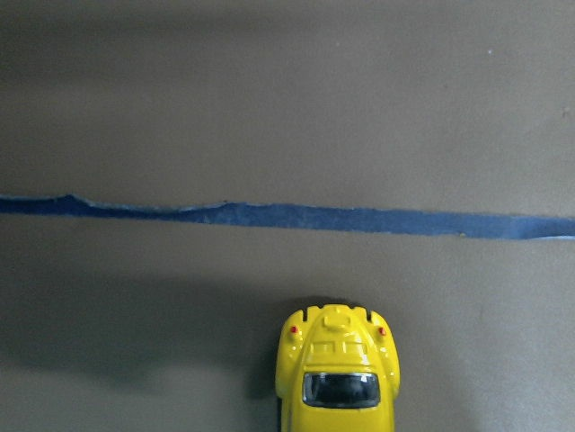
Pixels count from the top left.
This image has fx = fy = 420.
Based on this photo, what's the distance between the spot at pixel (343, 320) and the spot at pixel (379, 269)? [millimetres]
Straight-line distance, the spot at pixel (343, 320) to the spot at pixel (379, 269): 29 mm.
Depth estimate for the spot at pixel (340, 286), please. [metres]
The spot at pixel (340, 286) sits 0.171 m from the camera.
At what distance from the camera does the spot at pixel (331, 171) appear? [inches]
The camera sees the spot at pixel (331, 171) at a depth of 6.5 in.
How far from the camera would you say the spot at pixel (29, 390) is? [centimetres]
The depth of the spot at pixel (29, 390) is 18.3 cm.
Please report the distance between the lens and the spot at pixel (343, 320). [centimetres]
The z-distance from the camera to the spot at pixel (343, 320) is 15.3 cm.
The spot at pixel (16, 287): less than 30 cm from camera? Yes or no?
yes
